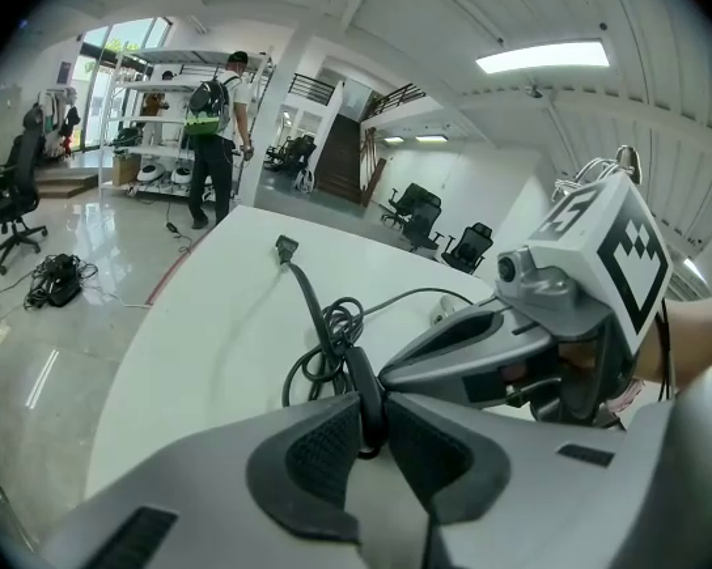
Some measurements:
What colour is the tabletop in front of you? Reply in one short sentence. The tabletop is white.
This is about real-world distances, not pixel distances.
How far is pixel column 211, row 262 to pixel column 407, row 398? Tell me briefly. Looks like 22.5 centimeters.
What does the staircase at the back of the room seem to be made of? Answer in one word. Wood
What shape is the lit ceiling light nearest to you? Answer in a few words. A long rectangle
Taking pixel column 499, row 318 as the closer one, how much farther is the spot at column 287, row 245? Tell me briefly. Depth difference is 14.5 centimeters.
